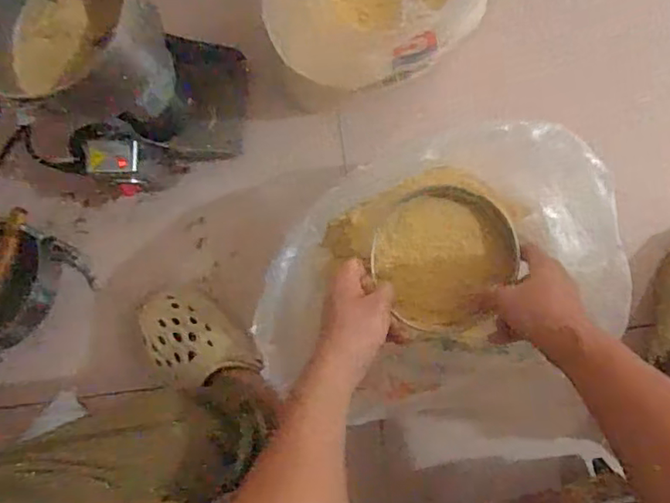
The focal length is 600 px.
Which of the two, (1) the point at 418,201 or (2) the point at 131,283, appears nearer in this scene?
(1) the point at 418,201

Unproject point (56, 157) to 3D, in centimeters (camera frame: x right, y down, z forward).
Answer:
(-37.1, -12.3, 82.3)

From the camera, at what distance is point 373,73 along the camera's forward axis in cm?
75.3

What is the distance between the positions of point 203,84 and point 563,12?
1.734 feet

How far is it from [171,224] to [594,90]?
638 mm

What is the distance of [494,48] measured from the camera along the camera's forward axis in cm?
89.3

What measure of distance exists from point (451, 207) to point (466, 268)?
0.063m

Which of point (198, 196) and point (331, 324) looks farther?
point (198, 196)

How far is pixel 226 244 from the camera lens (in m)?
0.838

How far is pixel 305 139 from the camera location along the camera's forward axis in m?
0.846

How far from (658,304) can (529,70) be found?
42.2 centimetres

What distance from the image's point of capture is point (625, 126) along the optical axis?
877mm

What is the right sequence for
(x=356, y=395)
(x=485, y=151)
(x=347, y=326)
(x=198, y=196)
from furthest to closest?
(x=198, y=196) > (x=485, y=151) > (x=356, y=395) > (x=347, y=326)

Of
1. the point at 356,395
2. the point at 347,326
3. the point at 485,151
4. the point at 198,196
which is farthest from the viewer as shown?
the point at 198,196

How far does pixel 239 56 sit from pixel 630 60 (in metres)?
0.545

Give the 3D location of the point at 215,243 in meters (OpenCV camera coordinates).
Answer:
(-0.165, -0.008, 0.832)

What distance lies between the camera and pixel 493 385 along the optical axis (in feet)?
2.242

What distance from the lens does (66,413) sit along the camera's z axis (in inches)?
30.99

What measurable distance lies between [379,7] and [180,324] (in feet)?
1.477

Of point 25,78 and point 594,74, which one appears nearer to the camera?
point 25,78

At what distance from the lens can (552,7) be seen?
0.894m

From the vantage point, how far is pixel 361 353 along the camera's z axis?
509 mm

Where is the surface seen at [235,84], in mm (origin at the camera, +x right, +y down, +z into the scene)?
(-130, -216, 807)
